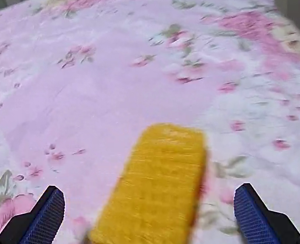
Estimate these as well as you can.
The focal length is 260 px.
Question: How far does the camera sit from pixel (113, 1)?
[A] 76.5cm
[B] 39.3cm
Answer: B

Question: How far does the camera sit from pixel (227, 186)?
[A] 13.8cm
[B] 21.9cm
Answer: A

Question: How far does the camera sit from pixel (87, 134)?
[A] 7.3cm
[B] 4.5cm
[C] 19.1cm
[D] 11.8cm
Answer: C

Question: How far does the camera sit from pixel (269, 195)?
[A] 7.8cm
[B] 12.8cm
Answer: B

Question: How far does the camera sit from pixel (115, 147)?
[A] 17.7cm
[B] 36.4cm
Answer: A

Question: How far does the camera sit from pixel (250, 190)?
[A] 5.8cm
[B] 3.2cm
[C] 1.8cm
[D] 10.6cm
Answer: D

